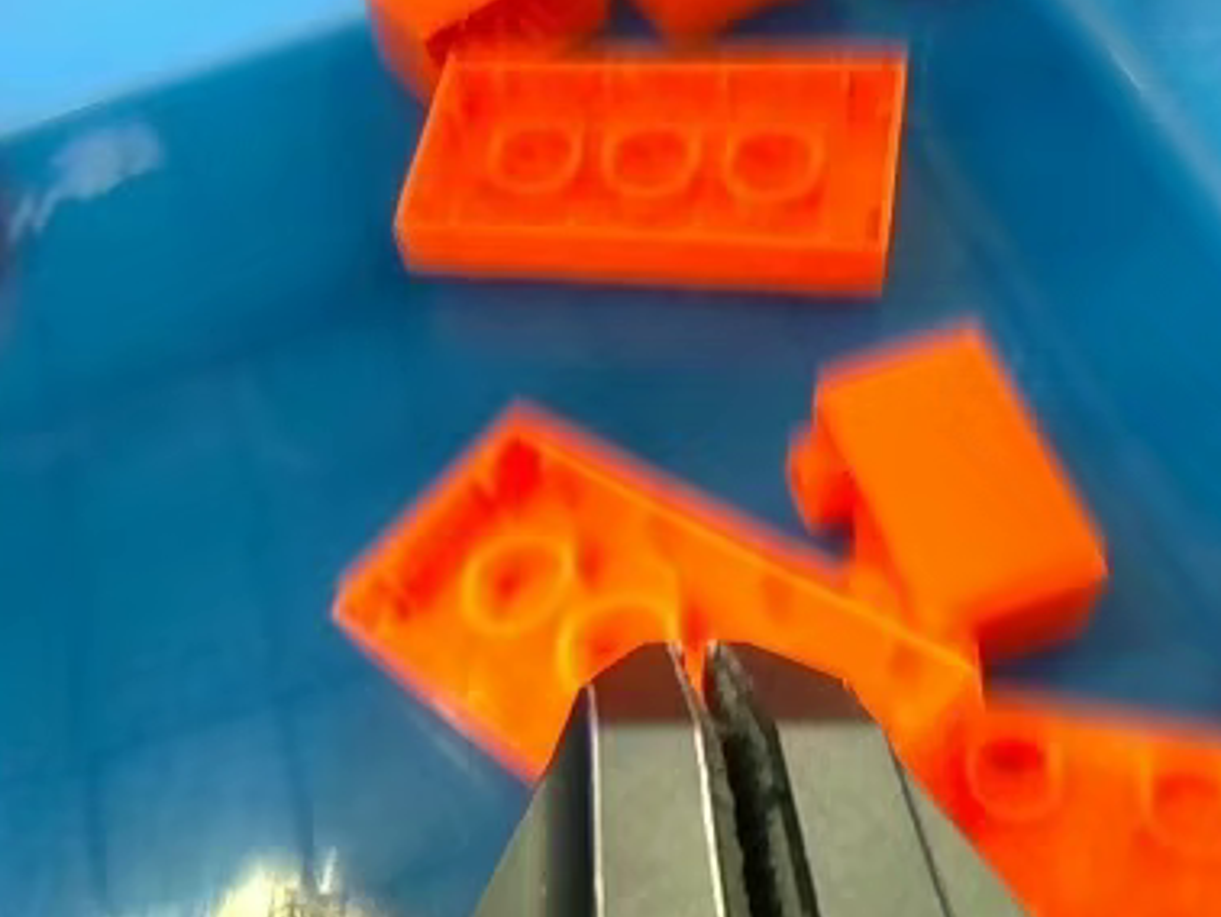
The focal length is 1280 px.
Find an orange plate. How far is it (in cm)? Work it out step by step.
Pixel: (573, 169)
Edge pixels: (411, 172), (896, 172)
Size in pixels = 896 - 411 = 485 px
True size ~ 6.5 cm
Distance = focal length * true size / size in pixels = 1280 * 6.5 / 485 = 17.2 cm
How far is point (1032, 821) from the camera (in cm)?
11.7
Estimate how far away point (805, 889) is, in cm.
6.9
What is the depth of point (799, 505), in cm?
15.4
